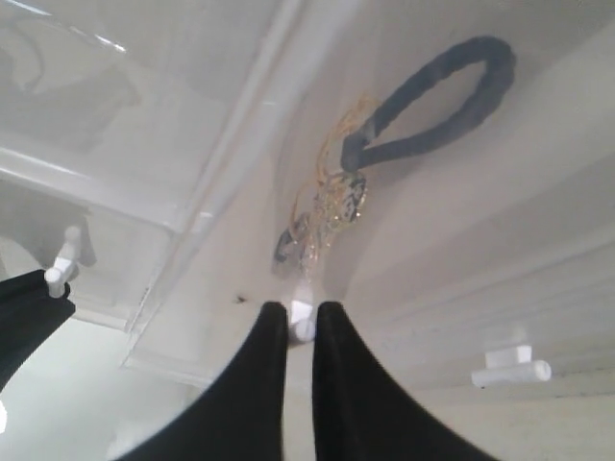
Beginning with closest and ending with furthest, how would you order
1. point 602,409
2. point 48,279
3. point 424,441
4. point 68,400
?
point 424,441 < point 602,409 < point 48,279 < point 68,400

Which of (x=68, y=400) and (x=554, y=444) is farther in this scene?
(x=68, y=400)

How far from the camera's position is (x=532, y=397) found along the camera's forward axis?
17.9 cm

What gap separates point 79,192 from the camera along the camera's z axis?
0.131 m

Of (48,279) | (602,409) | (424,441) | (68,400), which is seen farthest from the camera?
(68,400)

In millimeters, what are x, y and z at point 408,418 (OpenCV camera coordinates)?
(15, 30, 70)

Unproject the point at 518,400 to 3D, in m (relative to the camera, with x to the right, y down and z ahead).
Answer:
(0.082, 0.073, 0.184)

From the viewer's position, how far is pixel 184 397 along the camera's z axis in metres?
0.809

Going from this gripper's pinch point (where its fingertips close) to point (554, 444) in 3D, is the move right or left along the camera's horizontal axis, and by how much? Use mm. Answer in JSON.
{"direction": "right", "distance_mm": 86}

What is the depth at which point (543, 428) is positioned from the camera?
17.0 cm

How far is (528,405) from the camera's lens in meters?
0.180

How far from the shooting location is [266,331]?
0.321 feet

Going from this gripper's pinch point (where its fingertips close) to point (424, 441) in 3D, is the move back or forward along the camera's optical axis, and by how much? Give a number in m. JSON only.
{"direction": "back", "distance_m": 0.056}

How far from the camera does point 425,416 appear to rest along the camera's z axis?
71 millimetres

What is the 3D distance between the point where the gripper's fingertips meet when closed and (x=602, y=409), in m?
0.105

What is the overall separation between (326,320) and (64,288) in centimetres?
15.1

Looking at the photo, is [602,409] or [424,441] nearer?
[424,441]

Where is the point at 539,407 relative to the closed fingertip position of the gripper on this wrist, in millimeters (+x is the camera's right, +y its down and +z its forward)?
(86, 40, 54)

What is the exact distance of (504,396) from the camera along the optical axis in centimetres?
19.2

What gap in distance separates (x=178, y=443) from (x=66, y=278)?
0.161 meters

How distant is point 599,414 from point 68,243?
196 mm

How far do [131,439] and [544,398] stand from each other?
739 millimetres

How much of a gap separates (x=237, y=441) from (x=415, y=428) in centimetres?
2.5

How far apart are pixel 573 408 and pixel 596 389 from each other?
0.011 metres

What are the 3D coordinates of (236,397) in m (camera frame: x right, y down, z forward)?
(-0.011, 0.029, 0.075)

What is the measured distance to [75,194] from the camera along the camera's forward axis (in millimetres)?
131

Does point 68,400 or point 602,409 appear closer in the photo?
point 602,409
